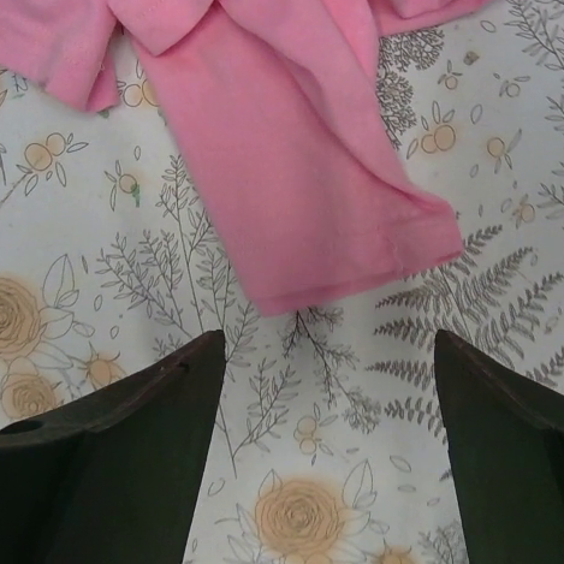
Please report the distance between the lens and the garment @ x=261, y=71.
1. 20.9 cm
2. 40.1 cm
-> 1.
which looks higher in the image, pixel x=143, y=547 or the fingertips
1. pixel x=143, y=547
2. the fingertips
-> 2.
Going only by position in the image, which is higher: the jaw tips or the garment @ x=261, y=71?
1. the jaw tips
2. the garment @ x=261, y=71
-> 2.
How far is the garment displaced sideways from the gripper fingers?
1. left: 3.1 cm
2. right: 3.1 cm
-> 1.
